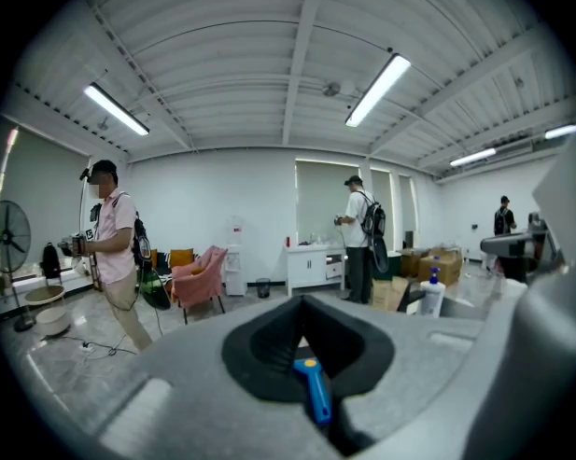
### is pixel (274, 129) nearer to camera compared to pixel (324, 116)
No.

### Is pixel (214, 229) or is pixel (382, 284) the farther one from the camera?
pixel (214, 229)

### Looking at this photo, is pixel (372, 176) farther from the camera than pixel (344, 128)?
Yes.

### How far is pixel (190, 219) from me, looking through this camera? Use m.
About 2.41 m from the camera.

